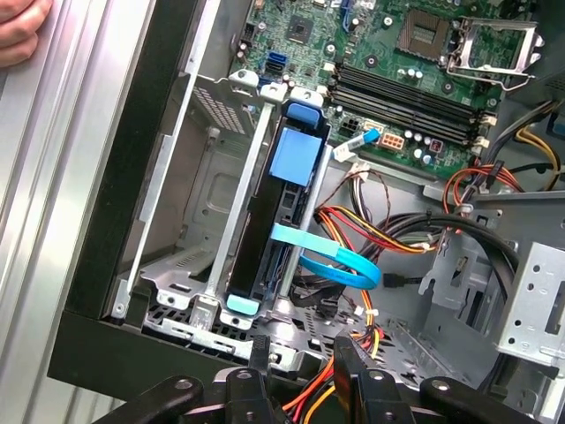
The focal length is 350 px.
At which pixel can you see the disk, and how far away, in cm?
(262,203), 18.7 cm

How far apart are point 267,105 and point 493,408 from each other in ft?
0.515

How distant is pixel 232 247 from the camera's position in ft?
0.629

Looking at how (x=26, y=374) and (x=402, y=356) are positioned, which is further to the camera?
(x=26, y=374)

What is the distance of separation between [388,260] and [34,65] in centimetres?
39.1

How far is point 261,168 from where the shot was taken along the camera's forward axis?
0.191 metres

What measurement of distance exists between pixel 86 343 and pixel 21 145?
266mm

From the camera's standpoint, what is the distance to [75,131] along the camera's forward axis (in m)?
0.338

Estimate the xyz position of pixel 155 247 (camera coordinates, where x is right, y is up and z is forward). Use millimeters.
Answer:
(-95, -23, 262)

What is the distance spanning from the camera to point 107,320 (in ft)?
0.563

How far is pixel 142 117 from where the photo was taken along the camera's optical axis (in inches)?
6.52

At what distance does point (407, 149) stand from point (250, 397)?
11.03 inches

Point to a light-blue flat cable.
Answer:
(347,278)

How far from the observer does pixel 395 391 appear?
10.0 centimetres

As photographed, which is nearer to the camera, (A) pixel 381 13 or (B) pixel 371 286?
(B) pixel 371 286

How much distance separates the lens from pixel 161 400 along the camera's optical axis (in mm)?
94

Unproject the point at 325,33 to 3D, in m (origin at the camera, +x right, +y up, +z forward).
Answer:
(0.039, 0.169, 0.318)

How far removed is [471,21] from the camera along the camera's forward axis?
313 millimetres
